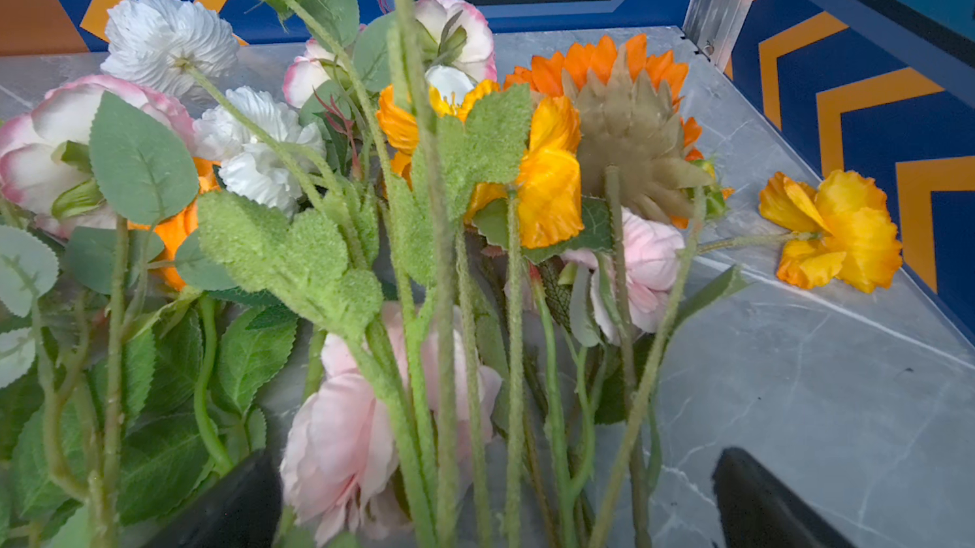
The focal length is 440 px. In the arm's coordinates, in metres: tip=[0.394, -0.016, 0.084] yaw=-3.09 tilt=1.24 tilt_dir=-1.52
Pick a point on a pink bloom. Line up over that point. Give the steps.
Pink bloom: pixel (345, 437)
Going straight down, the gripper lands at: (488, 545)
Offset right in the picture: about -0.042 m
Offset up in the picture: about 0.018 m
Picture right, in the arm's axes = (cos(yaw), sin(yaw)) = (cos(-3.09), sin(-3.09)) = (-0.999, -0.052)
Picture up, in the arm's axes = (-sin(yaw), cos(yaw)) = (0.052, -0.999)
Move = offset right * picture right + offset up * picture up = -0.042 * (-0.999, -0.052) + 0.018 * (0.052, -0.999) = (0.043, -0.016) m
Target = tip + move = (0.394, -0.016) + (0.043, -0.016) = (0.437, -0.032) m
Length of the move = sqrt(0.043^2 + (-0.016)^2) = 0.046 m
Lined up before moving (within 0.02 m)? 0.046 >= 0.02, so no
